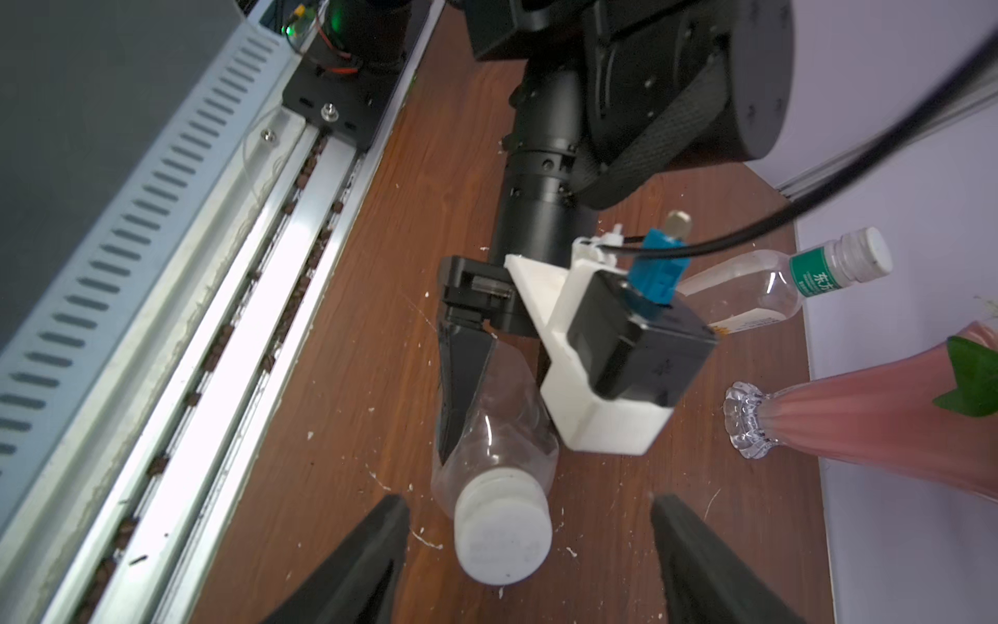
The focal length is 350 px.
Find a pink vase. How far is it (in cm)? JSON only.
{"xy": [864, 417], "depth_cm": 32.8}
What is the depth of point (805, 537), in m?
0.515
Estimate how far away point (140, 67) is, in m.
0.258
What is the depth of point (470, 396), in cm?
18.0
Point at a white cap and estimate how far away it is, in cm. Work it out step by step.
Pixel: (500, 512)
Opposite edges: (454, 526), (551, 526)
Span in the image = 551 − 454 = 97 px
Physical span ≈ 4.0 cm
Distance from the camera = focal length × physical span ÷ span in the image = 350 × 4.0 ÷ 97 = 14.4 cm
